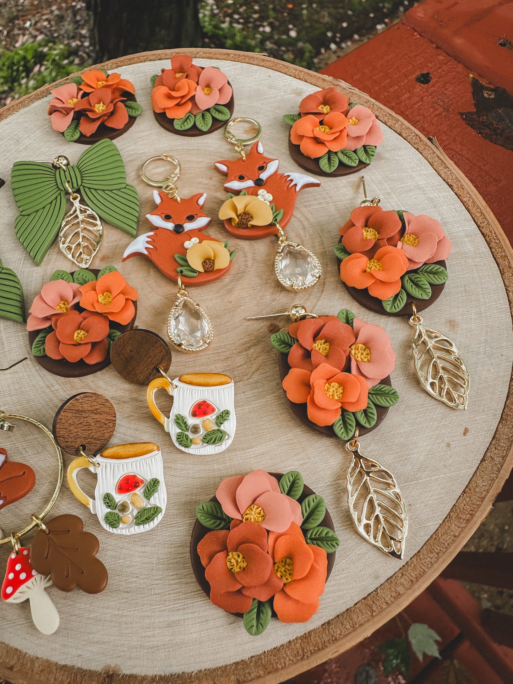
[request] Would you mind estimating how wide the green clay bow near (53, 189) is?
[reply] 0.036 m
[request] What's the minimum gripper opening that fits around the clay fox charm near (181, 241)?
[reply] 0.028 m
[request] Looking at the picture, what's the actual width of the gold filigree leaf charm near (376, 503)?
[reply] 0.014 m
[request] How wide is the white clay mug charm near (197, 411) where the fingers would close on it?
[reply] 0.027 m
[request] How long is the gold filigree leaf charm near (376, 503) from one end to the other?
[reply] 0.034 m
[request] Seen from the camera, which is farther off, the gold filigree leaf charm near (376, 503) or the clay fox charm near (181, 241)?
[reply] the clay fox charm
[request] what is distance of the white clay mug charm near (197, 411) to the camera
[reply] 0.173 m
